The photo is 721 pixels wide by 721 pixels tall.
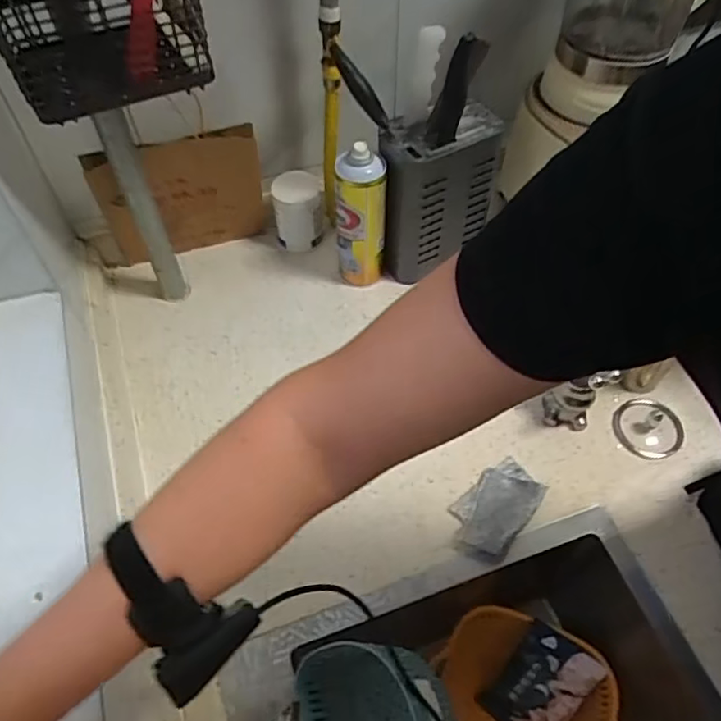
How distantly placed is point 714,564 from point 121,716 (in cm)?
59.9

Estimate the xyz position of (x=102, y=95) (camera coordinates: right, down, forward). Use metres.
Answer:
(-0.223, -0.228, 0.524)

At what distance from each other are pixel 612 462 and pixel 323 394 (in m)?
0.484

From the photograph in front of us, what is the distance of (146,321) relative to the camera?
2.706ft

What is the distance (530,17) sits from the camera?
84.8cm

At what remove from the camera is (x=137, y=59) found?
1.680 feet

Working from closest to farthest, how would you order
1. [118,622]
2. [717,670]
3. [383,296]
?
[118,622], [717,670], [383,296]

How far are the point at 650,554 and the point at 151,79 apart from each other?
2.239 feet

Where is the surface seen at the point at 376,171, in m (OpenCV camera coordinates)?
(0.020, -0.226, 0.721)

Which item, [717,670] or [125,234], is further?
[125,234]

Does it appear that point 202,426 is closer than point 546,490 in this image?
No

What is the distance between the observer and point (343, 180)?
0.722 metres

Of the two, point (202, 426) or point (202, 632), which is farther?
point (202, 426)

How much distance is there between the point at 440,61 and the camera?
67.1cm

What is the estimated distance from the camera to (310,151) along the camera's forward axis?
2.865 ft

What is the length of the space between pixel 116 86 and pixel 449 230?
44.4 cm

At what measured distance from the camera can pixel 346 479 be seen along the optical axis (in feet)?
1.250

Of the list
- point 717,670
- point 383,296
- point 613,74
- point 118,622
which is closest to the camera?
point 118,622

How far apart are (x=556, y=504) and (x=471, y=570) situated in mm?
123

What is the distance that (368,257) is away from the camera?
0.801m

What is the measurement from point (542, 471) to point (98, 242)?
2.170 ft

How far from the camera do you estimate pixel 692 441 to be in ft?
2.299

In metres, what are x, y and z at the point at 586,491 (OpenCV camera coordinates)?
(0.255, 0.148, 0.682)
